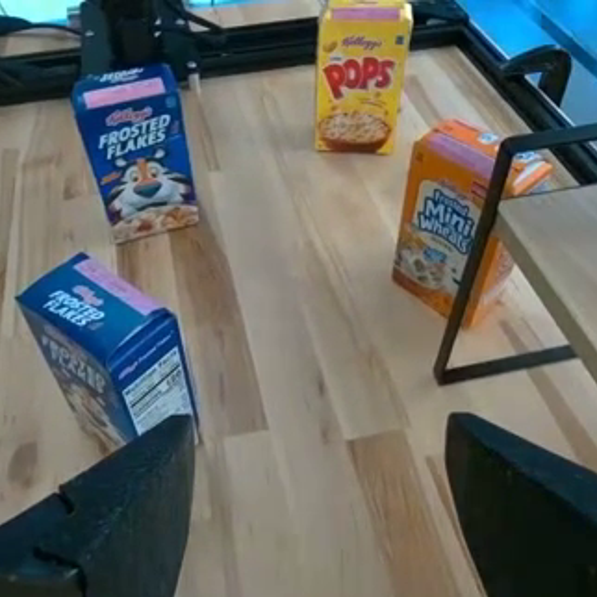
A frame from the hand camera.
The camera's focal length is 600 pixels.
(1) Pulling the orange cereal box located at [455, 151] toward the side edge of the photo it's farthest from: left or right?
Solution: left
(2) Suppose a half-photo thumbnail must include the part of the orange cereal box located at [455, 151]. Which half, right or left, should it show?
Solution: right
